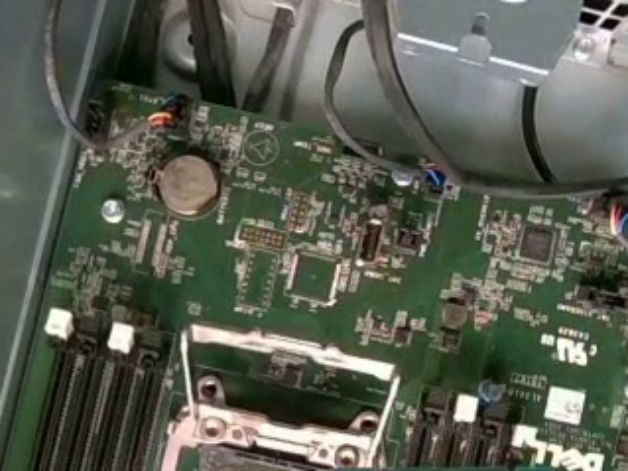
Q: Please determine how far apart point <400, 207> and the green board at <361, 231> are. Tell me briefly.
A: About 1.6 cm apart.
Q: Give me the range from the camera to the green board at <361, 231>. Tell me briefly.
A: Looks like 27.4 cm.
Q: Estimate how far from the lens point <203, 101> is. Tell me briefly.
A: Approximately 29.3 cm.
